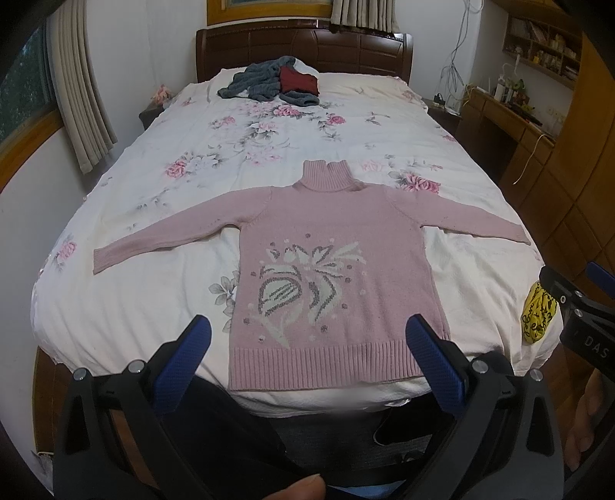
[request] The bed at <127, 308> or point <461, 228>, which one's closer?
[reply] The bed at <127, 308>.
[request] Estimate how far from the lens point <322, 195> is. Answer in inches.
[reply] About 25.9 inches.
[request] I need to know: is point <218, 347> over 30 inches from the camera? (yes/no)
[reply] No.
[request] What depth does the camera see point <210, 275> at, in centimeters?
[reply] About 46.6 centimeters.
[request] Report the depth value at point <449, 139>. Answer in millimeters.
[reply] About 1022 millimeters.
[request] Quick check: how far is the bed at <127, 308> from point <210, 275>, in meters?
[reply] About 0.216 meters.
